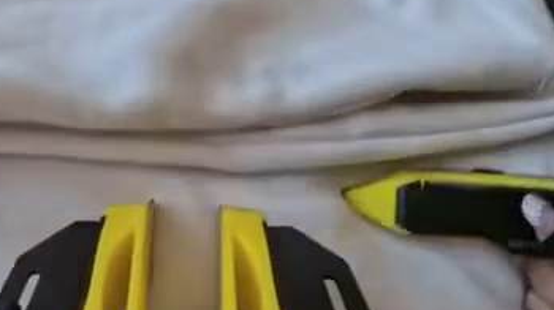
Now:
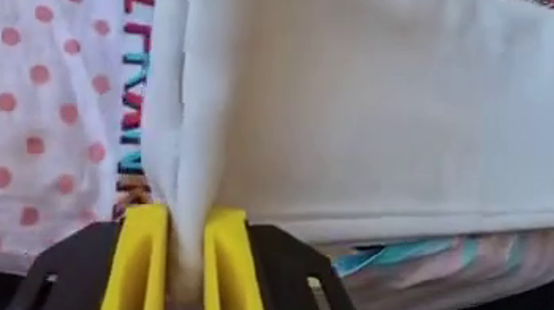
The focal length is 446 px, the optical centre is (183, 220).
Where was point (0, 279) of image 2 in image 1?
out of view
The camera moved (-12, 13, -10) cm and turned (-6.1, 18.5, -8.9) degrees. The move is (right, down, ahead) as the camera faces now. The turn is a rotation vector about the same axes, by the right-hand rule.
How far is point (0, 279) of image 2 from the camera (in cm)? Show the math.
Same point in image 1: out of view, so can't triangulate
Estimated depth ≈ 21.8 cm
